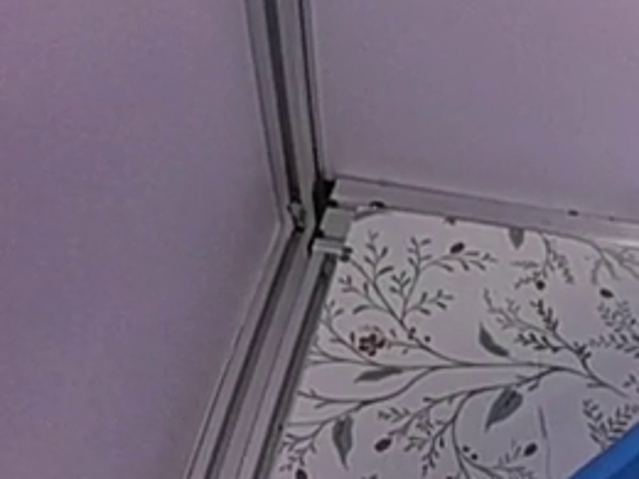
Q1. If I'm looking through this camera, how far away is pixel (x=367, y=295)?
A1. Depth: 21.3 inches.

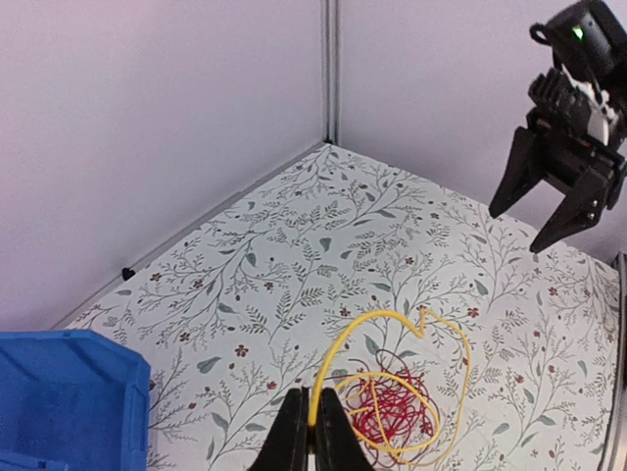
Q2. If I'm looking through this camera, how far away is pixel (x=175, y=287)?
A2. Depth: 18.3 inches.

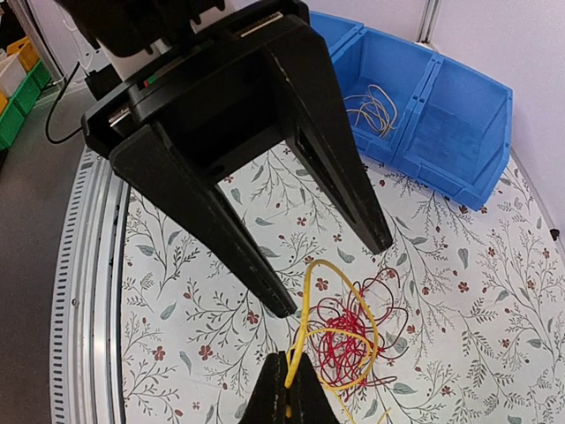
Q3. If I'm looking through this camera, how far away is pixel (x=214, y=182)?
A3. Depth: 5.7 inches.

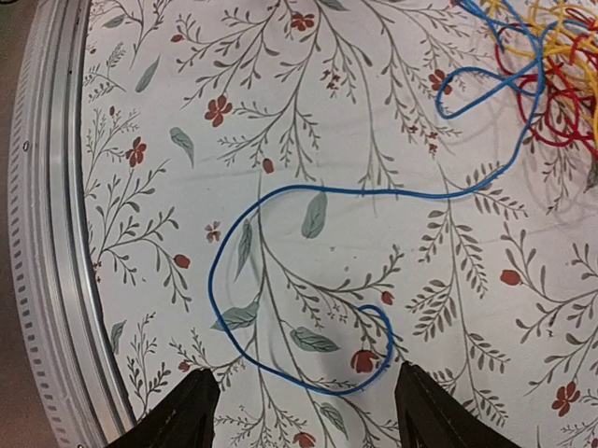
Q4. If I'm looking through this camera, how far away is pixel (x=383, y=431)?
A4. Depth: 5.2 inches.

